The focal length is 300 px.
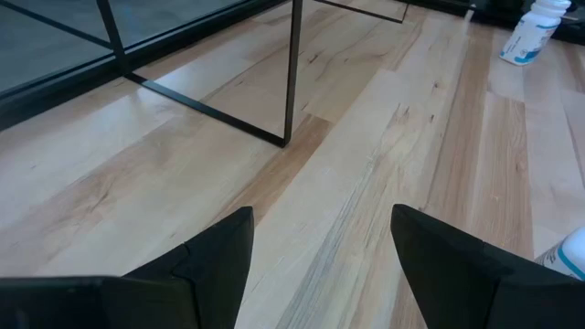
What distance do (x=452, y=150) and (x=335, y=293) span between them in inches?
7.37

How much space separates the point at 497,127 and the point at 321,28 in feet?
0.962

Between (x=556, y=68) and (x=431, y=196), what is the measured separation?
15.38 inches

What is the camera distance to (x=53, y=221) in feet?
0.620

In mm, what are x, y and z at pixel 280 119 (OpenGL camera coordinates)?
(-15, 47, -289)

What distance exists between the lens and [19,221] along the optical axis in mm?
187

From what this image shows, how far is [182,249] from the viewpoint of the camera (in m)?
0.071

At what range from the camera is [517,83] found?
15.54 inches

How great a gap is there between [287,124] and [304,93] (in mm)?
92

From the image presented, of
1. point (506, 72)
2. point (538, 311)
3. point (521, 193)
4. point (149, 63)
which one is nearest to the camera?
point (538, 311)

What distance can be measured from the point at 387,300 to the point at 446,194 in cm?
11.1

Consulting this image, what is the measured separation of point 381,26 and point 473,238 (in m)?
0.510

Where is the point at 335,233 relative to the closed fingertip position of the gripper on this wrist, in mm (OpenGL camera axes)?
(17, -26, -94)

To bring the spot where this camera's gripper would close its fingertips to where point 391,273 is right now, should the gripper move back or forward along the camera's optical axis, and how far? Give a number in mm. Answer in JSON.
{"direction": "forward", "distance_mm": 76}

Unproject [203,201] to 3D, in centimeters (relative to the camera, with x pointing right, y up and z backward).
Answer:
(-6.6, -2.4, -21.2)

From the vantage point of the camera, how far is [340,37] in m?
0.448

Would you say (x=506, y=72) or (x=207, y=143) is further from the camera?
(x=506, y=72)

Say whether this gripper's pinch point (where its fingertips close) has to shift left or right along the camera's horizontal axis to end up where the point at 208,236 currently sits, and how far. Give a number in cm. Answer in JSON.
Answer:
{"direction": "left", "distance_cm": 3.3}

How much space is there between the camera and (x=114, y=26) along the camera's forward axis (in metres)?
0.294

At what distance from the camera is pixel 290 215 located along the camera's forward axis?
0.690 feet

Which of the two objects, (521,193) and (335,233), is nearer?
(335,233)

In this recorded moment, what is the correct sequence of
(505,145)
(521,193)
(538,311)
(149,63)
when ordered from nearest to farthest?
(538,311) < (521,193) < (505,145) < (149,63)

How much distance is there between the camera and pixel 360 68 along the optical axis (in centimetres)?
38.2

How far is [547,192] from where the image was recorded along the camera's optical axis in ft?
0.823

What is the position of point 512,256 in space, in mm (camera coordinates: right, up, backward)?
(49, -20, -67)

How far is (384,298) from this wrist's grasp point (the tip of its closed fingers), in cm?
9.7
